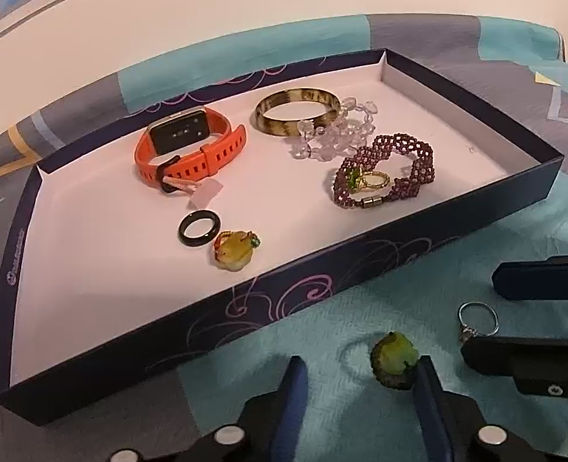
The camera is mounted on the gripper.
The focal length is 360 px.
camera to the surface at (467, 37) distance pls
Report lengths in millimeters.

It's 373 millimeters away.

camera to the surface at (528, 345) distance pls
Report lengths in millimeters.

It's 90 millimeters away.

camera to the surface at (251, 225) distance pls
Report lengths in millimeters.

It's 181 millimeters away.

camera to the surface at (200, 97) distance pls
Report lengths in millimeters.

It's 253 millimeters away.

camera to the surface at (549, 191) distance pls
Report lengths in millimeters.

It's 166 millimeters away.

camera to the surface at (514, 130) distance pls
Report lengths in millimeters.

It's 181 millimeters away.

